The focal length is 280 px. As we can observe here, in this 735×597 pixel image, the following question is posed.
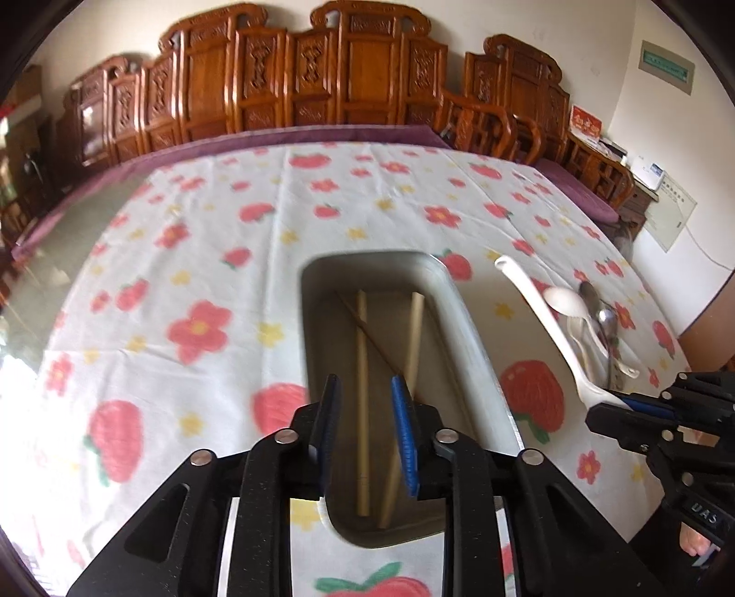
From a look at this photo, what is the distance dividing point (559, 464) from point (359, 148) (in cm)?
63.0

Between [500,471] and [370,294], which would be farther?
[370,294]

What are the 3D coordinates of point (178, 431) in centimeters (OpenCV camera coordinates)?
(-14.8, 9.4, 17.2)

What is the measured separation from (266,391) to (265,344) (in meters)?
0.04

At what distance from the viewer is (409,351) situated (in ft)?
0.78

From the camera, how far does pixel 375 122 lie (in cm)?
102.7

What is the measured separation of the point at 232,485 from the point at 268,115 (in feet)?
4.23

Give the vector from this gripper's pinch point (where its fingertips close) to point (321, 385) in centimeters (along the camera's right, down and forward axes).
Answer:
(-3.5, 2.2, 8.1)

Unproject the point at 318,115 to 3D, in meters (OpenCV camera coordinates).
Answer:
(-0.205, -0.832, 0.971)

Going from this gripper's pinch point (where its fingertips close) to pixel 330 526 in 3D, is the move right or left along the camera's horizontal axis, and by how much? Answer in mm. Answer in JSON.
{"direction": "left", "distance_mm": 18}

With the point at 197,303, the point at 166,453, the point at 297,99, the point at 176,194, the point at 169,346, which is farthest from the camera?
the point at 297,99

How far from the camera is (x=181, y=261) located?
0.29 m

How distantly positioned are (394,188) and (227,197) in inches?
10.48

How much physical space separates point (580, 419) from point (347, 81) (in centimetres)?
130.5

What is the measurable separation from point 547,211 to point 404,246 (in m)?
0.37

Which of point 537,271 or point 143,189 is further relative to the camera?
point 143,189

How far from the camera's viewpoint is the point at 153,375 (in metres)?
0.20

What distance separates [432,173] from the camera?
1.581 ft

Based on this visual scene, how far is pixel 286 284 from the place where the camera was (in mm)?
274

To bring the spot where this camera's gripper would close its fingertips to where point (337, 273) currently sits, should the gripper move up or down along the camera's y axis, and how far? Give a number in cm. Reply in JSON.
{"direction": "up", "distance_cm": 6.8}

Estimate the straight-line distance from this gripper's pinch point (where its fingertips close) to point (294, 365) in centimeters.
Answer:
10.9

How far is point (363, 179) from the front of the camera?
0.43m

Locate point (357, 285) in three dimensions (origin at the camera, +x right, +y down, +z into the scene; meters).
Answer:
(-0.009, -0.025, 0.257)

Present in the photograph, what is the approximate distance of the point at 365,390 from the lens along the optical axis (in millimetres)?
212

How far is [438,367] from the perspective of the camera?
232 mm

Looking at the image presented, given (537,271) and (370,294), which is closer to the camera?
(370,294)

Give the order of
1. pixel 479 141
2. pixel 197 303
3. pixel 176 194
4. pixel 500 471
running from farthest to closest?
pixel 479 141 → pixel 176 194 → pixel 197 303 → pixel 500 471
